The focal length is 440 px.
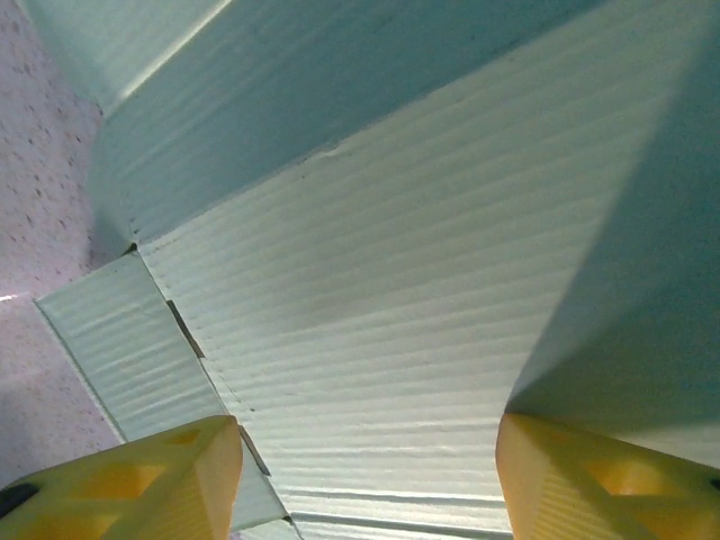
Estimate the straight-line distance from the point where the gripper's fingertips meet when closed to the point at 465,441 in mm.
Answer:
23

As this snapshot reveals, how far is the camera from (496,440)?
0.308ft

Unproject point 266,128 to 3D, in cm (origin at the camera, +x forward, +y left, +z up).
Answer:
(9.3, 2.0, 3.1)

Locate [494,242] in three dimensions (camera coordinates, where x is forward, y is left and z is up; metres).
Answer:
(0.081, -0.024, 0.006)

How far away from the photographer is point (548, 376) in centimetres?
8.3

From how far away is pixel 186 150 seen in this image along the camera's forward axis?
104 millimetres

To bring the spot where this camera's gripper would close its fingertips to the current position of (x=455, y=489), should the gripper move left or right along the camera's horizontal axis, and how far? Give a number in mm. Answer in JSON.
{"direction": "right", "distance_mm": 21}

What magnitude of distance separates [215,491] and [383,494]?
0.185 ft

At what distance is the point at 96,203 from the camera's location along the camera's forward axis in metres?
0.161

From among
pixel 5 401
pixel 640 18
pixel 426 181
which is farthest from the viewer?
pixel 5 401

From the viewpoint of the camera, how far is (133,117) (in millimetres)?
114

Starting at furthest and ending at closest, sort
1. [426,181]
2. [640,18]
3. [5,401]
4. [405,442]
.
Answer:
[5,401], [405,442], [426,181], [640,18]

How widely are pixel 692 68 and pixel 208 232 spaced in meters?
0.095

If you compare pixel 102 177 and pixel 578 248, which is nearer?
pixel 578 248

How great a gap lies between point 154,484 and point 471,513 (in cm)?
7.6

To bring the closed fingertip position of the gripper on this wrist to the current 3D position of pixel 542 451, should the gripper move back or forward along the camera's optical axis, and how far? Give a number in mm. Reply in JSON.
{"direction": "back", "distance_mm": 21}

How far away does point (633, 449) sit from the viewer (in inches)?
2.82

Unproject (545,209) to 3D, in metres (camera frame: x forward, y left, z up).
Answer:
(0.075, -0.031, 0.011)

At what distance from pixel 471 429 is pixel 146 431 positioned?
10.9cm

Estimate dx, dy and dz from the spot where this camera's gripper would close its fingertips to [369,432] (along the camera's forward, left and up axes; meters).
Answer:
(0.021, -0.001, -0.006)

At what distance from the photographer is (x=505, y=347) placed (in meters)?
0.085

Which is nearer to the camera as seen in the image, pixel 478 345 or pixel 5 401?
pixel 478 345

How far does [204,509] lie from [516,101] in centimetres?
8.6

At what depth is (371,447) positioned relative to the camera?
0.116 m

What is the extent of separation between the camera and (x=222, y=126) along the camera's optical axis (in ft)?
0.325
